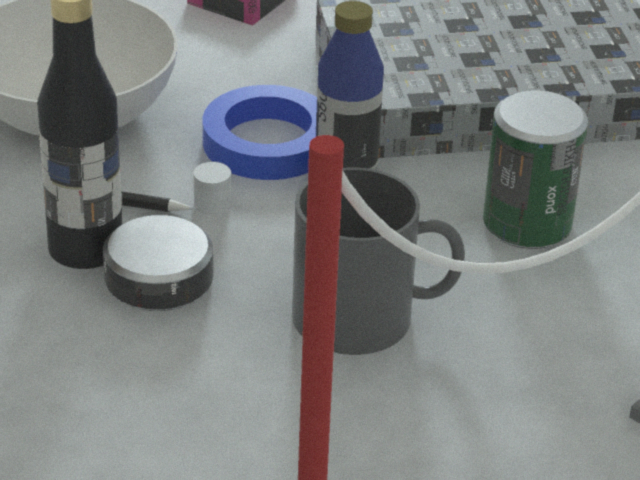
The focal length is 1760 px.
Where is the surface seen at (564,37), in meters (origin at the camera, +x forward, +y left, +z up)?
(1.604, -0.223, 0.184)

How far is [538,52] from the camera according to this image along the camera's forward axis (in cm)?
158.1

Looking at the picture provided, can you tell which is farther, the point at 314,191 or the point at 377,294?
the point at 377,294

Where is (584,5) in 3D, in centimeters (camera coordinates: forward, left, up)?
(165.2, -24.8, 22.0)

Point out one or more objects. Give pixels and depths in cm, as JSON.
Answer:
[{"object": "bottle", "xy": [351, 86], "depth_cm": 140.0}, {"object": "mug", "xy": [373, 263], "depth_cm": 126.7}]

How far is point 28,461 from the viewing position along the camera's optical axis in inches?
47.85

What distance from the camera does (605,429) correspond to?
1.26 m

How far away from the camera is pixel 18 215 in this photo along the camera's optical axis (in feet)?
4.74

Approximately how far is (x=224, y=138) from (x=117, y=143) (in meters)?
0.17

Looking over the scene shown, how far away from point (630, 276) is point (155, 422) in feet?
1.34

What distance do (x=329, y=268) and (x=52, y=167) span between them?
610mm

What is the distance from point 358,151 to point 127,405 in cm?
31.0

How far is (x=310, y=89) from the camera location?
1613 millimetres

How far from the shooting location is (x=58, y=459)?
121.8cm

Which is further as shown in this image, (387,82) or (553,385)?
(387,82)

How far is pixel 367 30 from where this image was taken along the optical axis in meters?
1.39

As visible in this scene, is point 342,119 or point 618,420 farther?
point 342,119

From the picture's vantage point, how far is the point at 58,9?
1268 mm
